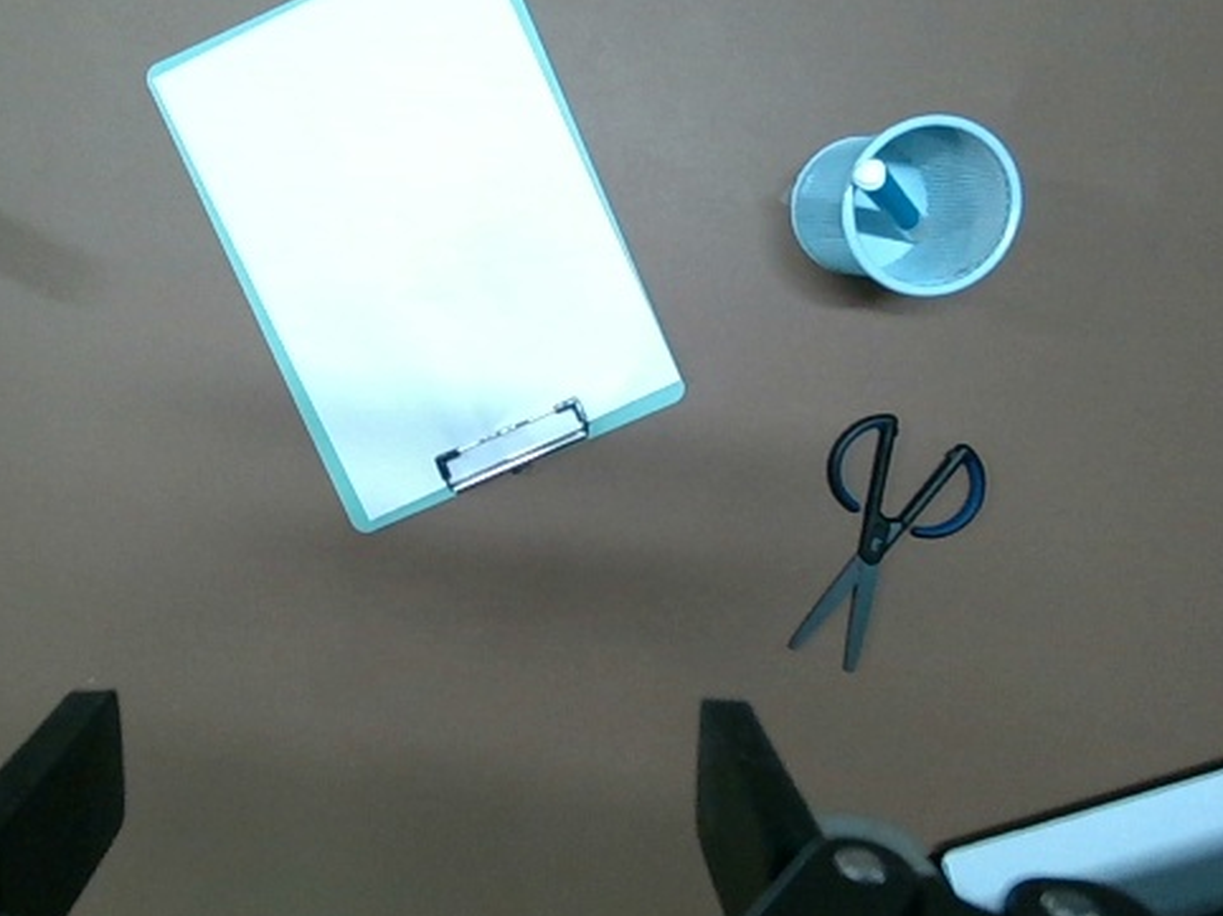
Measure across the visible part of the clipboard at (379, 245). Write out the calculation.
Actual size ≈ 22.1 cm
Endpoints: (251, 303), (587, 154)
Apparent size = √((587 - 251)² + (303 - 154)²) = 368 px
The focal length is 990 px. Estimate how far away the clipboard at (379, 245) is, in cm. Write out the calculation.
Depth = focal length × actual size / apparent size = 990 × 22.1 / 368 = 59.5 cm
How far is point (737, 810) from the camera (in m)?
0.125
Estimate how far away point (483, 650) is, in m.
0.623
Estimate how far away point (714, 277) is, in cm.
59.1
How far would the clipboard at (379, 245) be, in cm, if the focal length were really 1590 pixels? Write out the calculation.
Depth = focal length × actual size / apparent size = 1590 × 22.1 / 368 = 95.5 cm
